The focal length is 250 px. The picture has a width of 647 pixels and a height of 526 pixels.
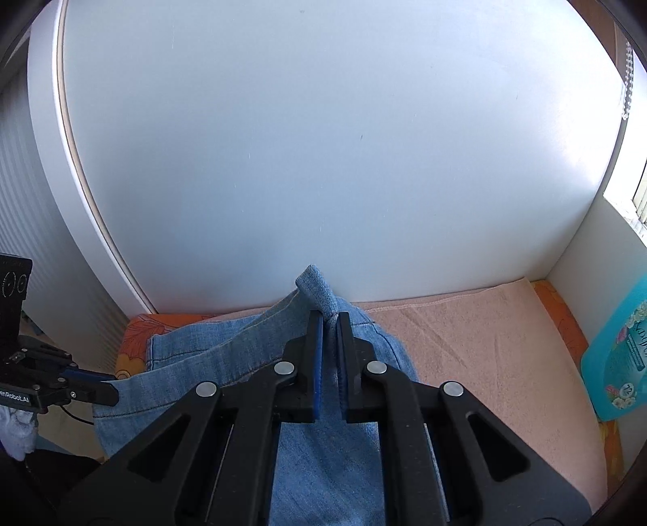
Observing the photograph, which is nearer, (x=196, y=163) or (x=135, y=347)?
(x=196, y=163)

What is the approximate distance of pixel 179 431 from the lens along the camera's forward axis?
0.165 ft

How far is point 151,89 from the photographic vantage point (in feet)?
0.350

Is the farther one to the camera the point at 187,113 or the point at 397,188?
the point at 397,188

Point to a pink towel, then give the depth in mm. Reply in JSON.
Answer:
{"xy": [485, 348], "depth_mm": 229}

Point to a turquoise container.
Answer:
(619,364)

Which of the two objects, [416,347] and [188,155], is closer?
[188,155]

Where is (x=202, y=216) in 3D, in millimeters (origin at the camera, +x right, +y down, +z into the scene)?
(-100, -35, 185)

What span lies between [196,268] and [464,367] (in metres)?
0.290

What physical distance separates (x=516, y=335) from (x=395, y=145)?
275 millimetres

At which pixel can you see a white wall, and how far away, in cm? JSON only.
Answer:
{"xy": [324, 162], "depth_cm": 17.5}

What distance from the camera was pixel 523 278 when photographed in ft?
1.069

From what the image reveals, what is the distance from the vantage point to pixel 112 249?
17.3 centimetres

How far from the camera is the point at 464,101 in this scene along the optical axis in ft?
0.484

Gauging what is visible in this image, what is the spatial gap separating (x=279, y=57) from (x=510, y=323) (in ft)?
1.209

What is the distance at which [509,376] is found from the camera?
0.201 m

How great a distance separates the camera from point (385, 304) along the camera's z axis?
281 millimetres

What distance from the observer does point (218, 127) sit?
0.463ft

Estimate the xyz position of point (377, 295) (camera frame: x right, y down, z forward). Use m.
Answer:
(0.062, 0.044, 0.292)

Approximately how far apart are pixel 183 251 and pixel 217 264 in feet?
0.116
